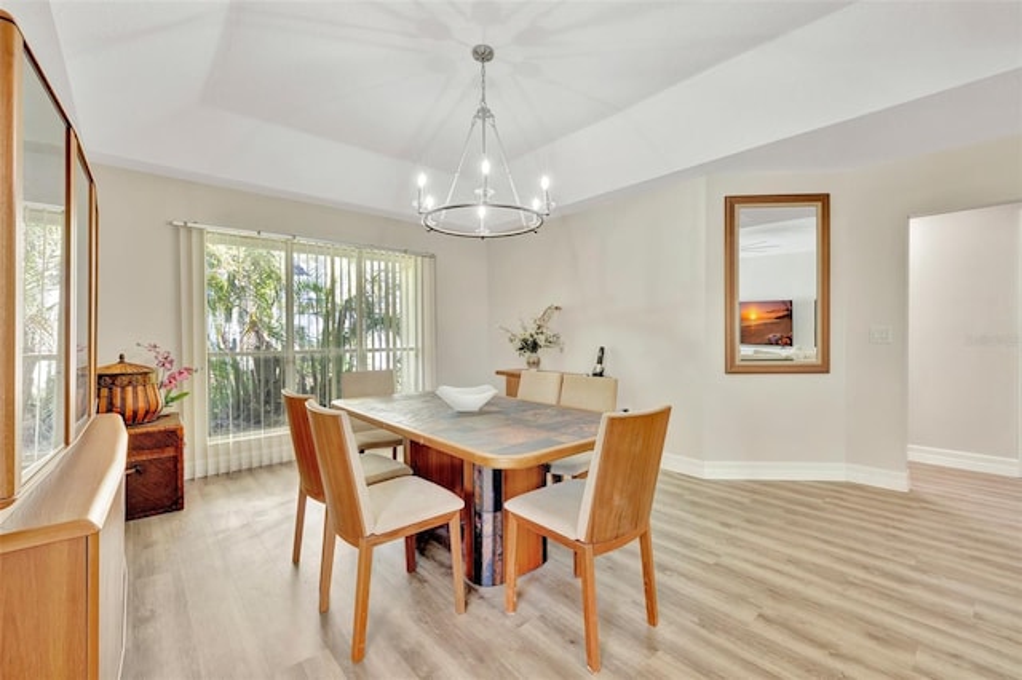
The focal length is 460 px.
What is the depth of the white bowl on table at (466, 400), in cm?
255.7
